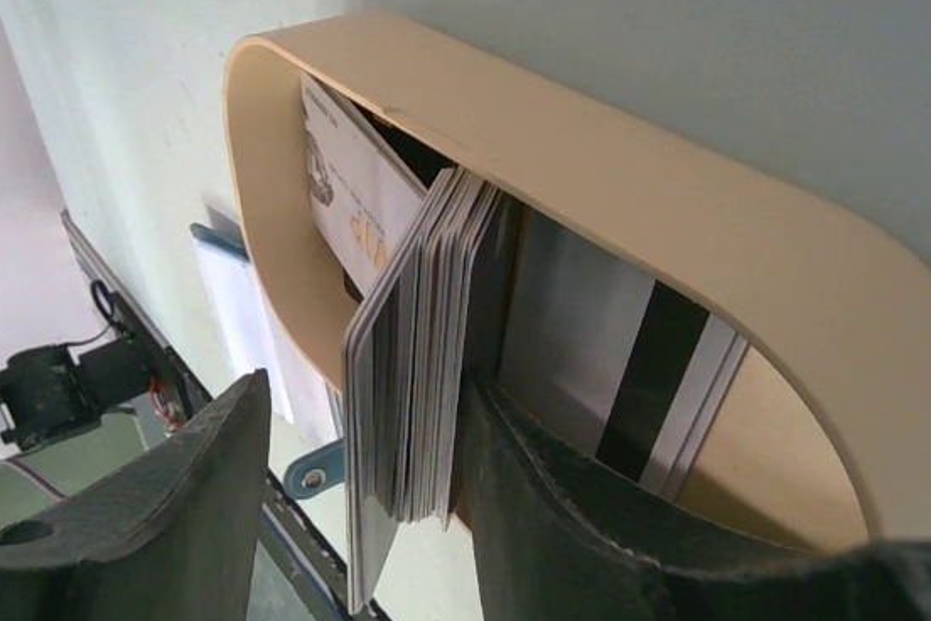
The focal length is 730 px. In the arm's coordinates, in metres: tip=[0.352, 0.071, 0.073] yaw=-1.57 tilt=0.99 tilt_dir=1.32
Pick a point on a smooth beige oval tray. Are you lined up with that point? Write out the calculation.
Smooth beige oval tray: pixel (850, 316)
Going straight down, the gripper lands at: (369, 384)
Gap right in the picture: about 0.063 m
Gap up in the picture: about 0.046 m
Picture right, in the arm's axes = (cos(yaw), sin(yaw)) = (cos(-1.57), sin(-1.57)) = (0.001, -1.000)
Picture up, in the arm's axes = (-sin(yaw), cos(yaw)) = (1.000, 0.001)
Move = gap right * picture right + gap up * picture up = 0.063 * (0.001, -1.000) + 0.046 * (1.000, 0.001) = (0.046, -0.063) m
Target = tip + move = (0.352, 0.071) + (0.046, -0.063) = (0.398, 0.008) m
Distance to move = sqrt(0.046^2 + (-0.063)^2) = 0.078 m
Lined up (within 0.02 m)? 0.078 >= 0.02, so no
